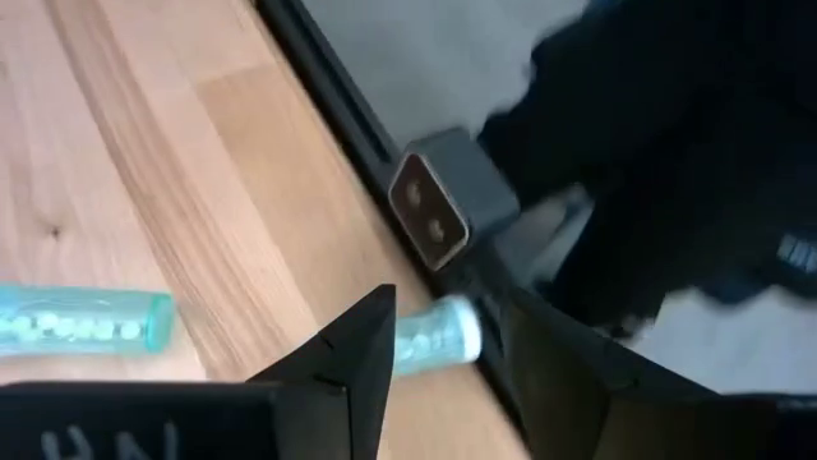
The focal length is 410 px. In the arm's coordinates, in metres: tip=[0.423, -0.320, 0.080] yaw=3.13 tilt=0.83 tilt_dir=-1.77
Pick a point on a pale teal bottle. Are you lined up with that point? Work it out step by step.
Pale teal bottle: at (435, 335)
Where the gripper would land, going straight down: (409, 349)
Error right in the picture ≈ 0.010 m
Error up in the picture ≈ 0.006 m
Picture right, in the arm's axes = (cos(yaw), sin(yaw)) = (cos(3.13), sin(3.13)) = (-1.000, 0.012)
Picture up, in the arm's axes = (-sin(yaw), cos(yaw)) = (-0.012, -1.000)
Move = error right * picture right + error up * picture up = 0.010 * (-1.000, 0.012) + 0.006 * (-0.012, -1.000) = (-0.010, -0.006) m
New position = tip + move = (0.423, -0.320) + (-0.010, -0.006) = (0.413, -0.326) m
Distance to move = sqrt((-0.010)^2 + (-0.006)^2) = 0.012 m
Lined up (within 0.02 m)? 0.012 < 0.02, so yes
